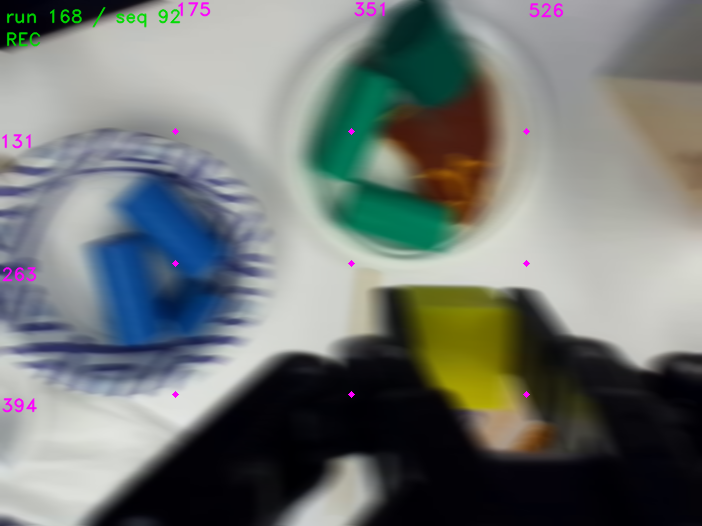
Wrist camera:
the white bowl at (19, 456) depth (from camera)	35 centimeters.
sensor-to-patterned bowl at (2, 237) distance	32 centimeters.
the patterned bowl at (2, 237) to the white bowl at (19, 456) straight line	14 centimeters.
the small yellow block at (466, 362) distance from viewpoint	16 centimeters.
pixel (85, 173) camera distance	33 centimeters.
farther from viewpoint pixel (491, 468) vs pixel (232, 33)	Pixel (232, 33).
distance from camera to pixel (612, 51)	34 centimeters.
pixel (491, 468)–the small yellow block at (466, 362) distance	8 centimeters.
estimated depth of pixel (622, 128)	35 centimeters.
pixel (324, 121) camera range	34 centimeters.
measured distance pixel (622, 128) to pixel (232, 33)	24 centimeters.
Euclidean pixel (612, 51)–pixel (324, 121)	17 centimeters.
